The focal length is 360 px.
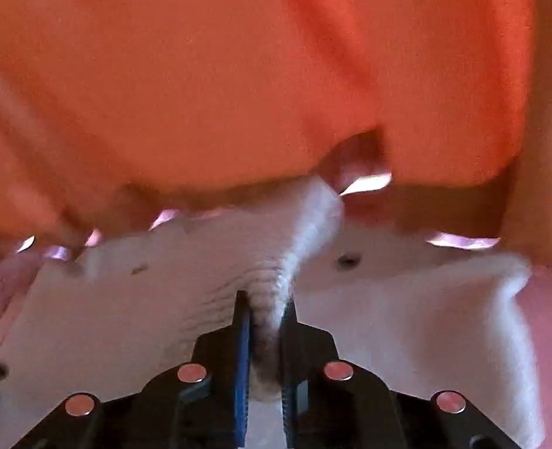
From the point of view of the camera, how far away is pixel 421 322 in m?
0.249

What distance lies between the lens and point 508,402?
0.571 feet

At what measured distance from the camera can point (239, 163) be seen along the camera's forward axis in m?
0.309

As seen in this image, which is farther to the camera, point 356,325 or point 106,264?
point 106,264

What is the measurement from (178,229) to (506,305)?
31.5cm

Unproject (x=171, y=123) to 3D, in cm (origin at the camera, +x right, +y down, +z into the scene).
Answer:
(-8.7, -8.4, 28.3)

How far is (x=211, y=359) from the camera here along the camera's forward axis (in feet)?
0.288

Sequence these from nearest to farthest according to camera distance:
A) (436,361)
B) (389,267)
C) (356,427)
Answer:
(356,427)
(436,361)
(389,267)

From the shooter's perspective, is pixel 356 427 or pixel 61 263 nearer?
pixel 356 427

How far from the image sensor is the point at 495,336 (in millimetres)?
206

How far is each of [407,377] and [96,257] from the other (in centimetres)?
35.6

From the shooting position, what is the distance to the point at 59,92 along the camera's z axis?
0.263 m

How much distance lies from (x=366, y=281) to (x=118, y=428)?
0.259 m

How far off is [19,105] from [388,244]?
1.249 feet

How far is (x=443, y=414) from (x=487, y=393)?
0.173 meters

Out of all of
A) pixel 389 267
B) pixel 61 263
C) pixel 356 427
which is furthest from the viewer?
pixel 61 263

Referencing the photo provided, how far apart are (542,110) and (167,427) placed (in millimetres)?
253

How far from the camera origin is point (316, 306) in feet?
0.973

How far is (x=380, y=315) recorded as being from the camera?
268 mm

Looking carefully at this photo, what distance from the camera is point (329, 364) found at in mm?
83

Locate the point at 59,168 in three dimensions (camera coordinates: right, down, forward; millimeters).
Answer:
(-226, -57, 326)

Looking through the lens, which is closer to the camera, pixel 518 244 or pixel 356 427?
pixel 356 427

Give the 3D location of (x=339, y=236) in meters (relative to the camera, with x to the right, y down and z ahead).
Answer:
(0.064, 0.012, 0.361)
